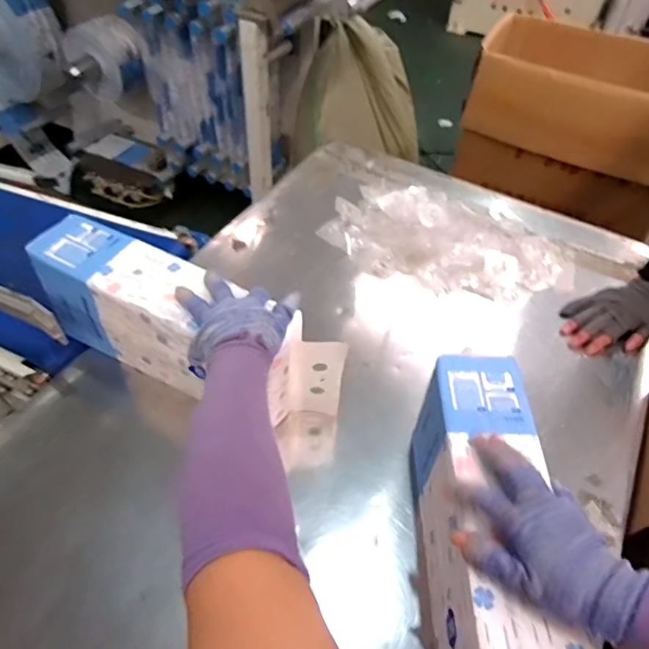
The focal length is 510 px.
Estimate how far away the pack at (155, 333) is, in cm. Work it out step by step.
Edge pixels: (25, 252), (288, 376)
Actual size: about 37.3 cm
Size in the image = sqrt((288 - 25)^2 + (376 - 252)^2) = 291 px
Depth = focal length * actual size / size in the image = 510 * 37.3 / 291 = 65.4 cm
